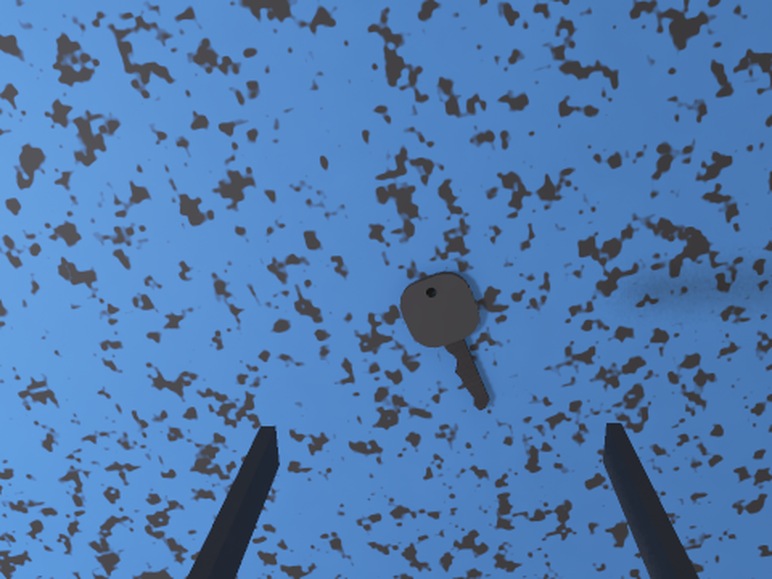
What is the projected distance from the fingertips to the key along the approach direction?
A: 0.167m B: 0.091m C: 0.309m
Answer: B: 0.091m
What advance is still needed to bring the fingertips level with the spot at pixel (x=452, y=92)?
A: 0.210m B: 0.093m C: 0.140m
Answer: B: 0.093m
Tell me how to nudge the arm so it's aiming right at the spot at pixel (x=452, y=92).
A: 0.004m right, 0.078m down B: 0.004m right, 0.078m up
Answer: B: 0.004m right, 0.078m up
